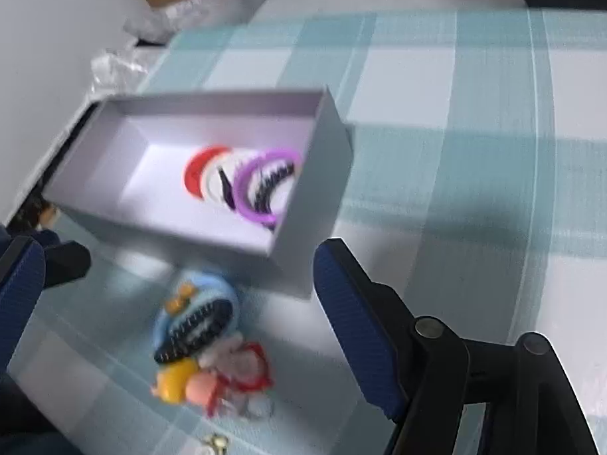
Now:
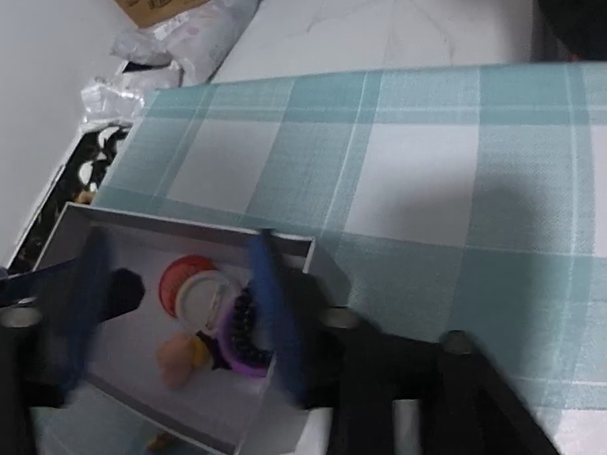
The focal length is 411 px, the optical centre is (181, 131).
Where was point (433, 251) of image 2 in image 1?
[420, 132]
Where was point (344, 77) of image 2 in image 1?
[346, 17]
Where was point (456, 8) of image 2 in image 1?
[452, 8]
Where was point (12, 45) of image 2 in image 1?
[31, 11]
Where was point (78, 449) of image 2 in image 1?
[92, 331]
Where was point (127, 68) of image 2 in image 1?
[138, 44]
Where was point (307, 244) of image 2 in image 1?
[316, 100]
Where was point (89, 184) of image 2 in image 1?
hidden
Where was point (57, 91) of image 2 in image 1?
[68, 60]
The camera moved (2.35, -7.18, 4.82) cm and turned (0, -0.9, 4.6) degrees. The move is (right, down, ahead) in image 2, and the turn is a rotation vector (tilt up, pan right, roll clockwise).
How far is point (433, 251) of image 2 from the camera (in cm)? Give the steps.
Match in image 1: (420, 132)
Lens distortion: too large to triangulate
Estimated depth ≈ 17.3 cm
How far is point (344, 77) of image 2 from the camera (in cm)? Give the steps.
Match in image 1: (346, 17)
Lens distortion: too large to triangulate
Estimated depth ≈ 27.8 cm
